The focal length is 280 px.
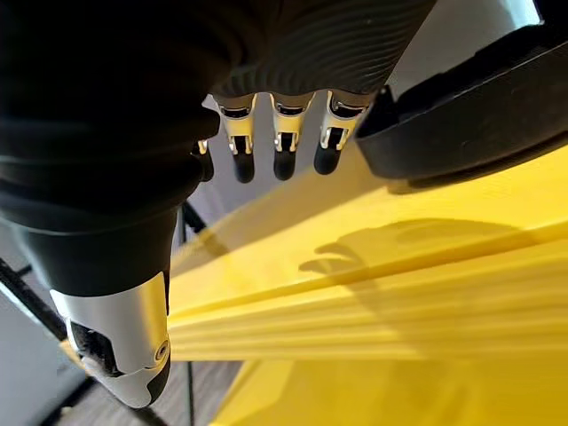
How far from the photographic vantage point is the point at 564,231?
8.3 cm

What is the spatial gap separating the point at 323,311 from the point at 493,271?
0.215 feet

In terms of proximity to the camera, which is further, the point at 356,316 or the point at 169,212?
the point at 356,316

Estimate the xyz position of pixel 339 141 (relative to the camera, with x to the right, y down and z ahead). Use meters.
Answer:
(0.040, -0.049, 0.162)

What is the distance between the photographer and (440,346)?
10.1cm

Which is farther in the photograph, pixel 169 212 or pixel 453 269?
pixel 453 269

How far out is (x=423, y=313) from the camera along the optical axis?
0.10 m

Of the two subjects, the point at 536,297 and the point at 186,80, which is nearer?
the point at 186,80

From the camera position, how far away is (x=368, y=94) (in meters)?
0.11

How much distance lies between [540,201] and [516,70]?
0.06 metres

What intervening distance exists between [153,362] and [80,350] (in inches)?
0.75

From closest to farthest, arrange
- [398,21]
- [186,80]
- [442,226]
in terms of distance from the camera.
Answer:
[186,80] < [398,21] < [442,226]

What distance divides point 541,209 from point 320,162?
113mm

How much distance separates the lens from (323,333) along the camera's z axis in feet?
0.43

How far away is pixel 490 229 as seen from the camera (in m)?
0.10

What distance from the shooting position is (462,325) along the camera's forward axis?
9.6cm

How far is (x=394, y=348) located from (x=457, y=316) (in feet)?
0.09

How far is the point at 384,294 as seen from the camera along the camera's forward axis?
107 millimetres

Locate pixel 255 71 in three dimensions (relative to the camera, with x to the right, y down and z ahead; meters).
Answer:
(-0.005, -0.046, 0.083)

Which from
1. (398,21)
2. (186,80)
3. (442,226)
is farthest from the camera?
(442,226)

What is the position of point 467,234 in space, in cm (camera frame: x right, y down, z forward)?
(7.2, 0.3, 10.2)

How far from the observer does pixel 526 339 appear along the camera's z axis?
86 mm
